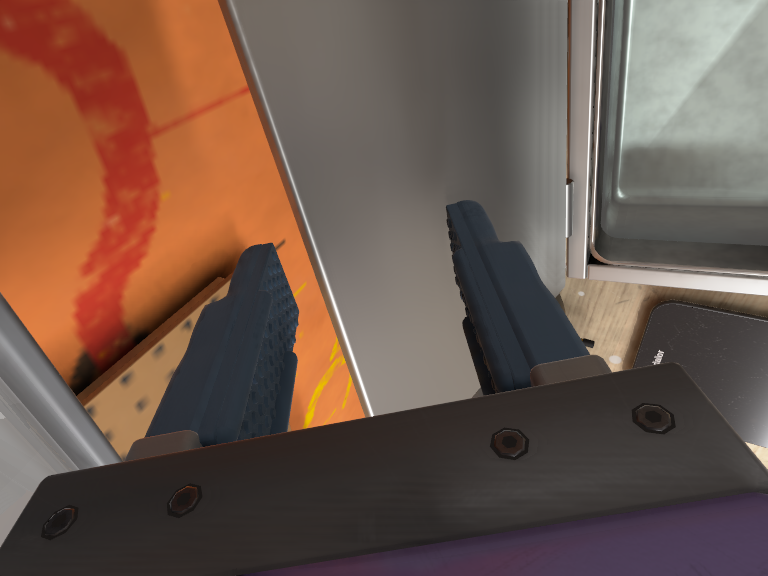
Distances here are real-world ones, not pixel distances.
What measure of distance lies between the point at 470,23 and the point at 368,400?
0.147 metres

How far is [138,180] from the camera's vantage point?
0.929 feet

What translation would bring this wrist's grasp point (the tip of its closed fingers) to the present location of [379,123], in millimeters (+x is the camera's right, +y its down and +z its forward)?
(4, -45, 0)

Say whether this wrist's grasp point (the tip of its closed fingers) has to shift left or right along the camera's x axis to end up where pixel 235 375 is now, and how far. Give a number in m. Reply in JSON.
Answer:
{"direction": "left", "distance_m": 0.026}

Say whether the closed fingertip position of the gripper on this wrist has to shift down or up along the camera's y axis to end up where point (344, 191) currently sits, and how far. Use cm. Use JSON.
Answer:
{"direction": "up", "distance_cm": 2.2}

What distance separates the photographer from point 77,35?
232 millimetres

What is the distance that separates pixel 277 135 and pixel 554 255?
0.679ft

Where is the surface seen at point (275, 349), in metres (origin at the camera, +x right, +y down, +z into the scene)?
(-0.030, 0.017, 0.129)

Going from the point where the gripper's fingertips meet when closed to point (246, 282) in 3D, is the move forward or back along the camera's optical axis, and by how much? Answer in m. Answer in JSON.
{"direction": "back", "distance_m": 0.025}

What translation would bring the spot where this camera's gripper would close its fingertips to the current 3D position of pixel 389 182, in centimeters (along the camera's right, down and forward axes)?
(0.7, -2.8, 1.1)

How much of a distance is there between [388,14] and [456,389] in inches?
6.61

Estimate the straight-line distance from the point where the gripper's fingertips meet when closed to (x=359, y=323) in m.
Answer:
0.029

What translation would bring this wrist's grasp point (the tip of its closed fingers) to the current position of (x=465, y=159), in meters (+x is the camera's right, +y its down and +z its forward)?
(0.038, -0.044, 0.040)

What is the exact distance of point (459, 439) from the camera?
0.062m

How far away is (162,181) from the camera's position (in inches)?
11.75

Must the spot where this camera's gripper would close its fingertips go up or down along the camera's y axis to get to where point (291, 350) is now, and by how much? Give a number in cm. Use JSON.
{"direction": "down", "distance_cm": 2.8}

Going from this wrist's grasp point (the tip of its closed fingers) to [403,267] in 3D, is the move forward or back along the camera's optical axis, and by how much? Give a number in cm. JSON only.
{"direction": "forward", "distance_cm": 2.9}

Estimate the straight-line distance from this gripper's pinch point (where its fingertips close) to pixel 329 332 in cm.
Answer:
42.7

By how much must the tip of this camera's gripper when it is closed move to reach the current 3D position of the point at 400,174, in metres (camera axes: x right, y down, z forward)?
(0.011, -0.031, 0.014)

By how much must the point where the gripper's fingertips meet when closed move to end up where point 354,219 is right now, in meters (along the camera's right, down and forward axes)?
(-0.005, -0.014, 0.003)
